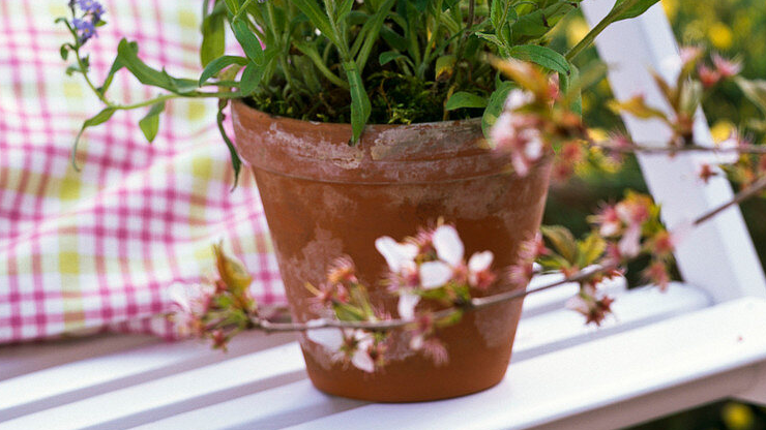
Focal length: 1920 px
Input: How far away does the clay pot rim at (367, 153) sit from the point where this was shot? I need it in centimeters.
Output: About 90.1cm
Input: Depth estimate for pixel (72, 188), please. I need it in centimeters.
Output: About 115.3cm
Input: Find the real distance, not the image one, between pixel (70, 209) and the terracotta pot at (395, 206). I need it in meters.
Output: About 0.306m
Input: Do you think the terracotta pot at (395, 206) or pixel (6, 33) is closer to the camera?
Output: The terracotta pot at (395, 206)
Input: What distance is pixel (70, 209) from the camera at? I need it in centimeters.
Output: About 114.0cm
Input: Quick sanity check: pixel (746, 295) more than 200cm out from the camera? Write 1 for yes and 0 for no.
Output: 0
